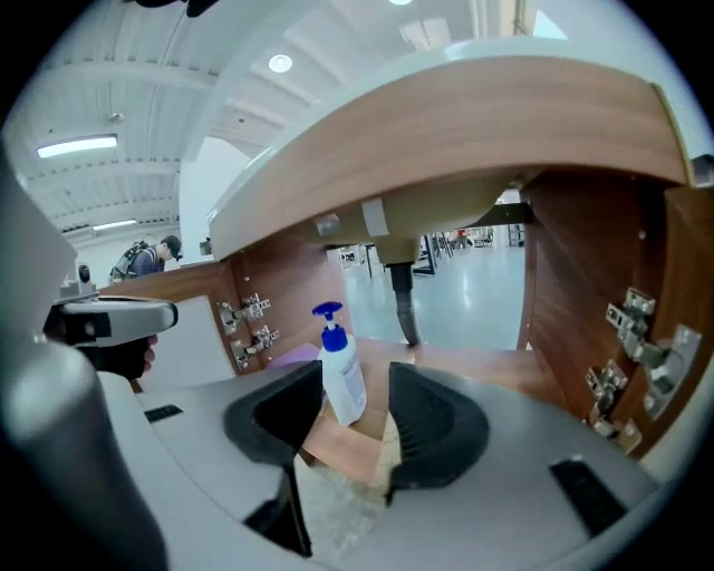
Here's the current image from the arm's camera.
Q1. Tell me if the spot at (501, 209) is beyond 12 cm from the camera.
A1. yes

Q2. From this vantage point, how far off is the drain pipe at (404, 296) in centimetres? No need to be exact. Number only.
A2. 29

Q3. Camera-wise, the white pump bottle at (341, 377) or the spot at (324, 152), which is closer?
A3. spot at (324, 152)

